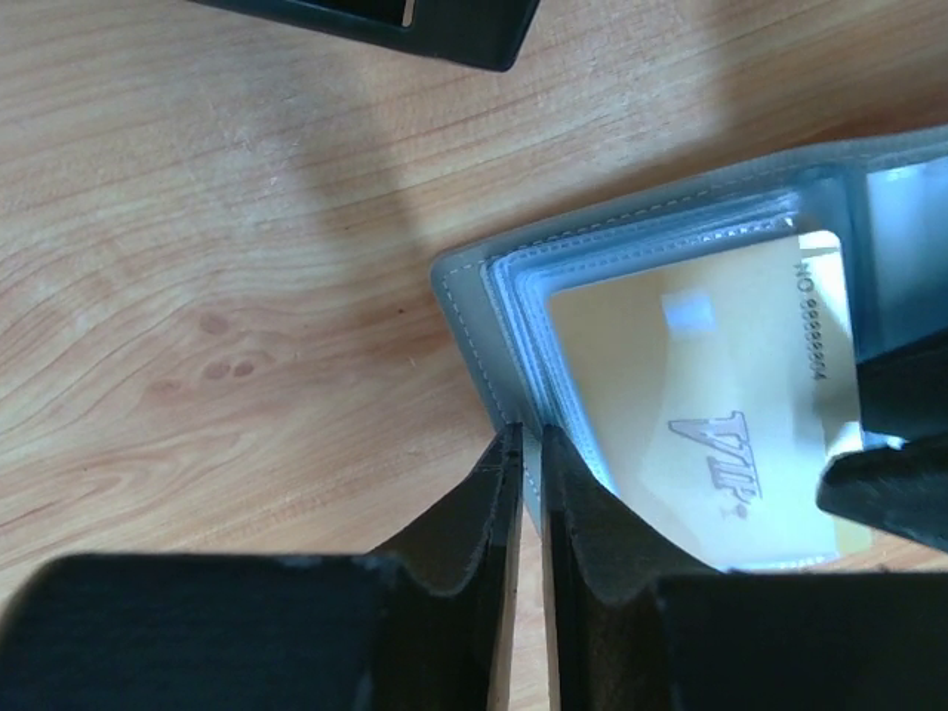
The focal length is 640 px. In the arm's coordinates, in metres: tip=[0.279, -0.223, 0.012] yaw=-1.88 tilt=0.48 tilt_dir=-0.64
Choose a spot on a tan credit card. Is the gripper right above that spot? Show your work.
Tan credit card: at (705, 408)
Spot straight below the gripper: (527, 425)
Offset right in the picture ≈ 0.034 m
Offset up in the picture ≈ 0.015 m
Picture right, in the arm's axes = (cos(yaw), sin(yaw)) = (cos(-1.88), sin(-1.88)) = (-0.304, -0.953)
Picture up, in the arm's axes = (-sin(yaw), cos(yaw)) = (0.953, -0.304)
Move = offset right × picture right + offset up × picture up = 0.034 × (-0.304, -0.953) + 0.015 × (0.953, -0.304) = (0.004, -0.037) m
Goal = tip + move = (0.279, -0.223) + (0.004, -0.037) = (0.283, -0.260) m
Distance to move = √(0.004² + (-0.037)²) = 0.037 m
Lined up (within 0.02 m)? 0.037 ≥ 0.02, so no
